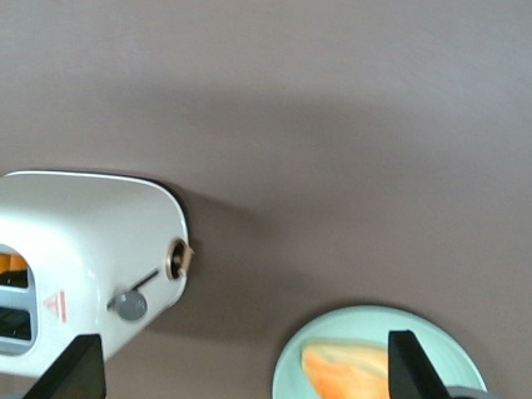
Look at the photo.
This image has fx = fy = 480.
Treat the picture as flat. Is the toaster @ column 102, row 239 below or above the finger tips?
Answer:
The toaster @ column 102, row 239 appears above the finger tips in the picture.
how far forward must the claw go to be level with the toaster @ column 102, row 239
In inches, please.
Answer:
Around 8.0 in to go.
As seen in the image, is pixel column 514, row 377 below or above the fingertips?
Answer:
Pixel column 514, row 377 appears below the fingertips in the image.
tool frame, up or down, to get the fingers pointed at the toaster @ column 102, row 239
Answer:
The gripper should go down.
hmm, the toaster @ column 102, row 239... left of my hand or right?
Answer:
Left, as far as I can tell.
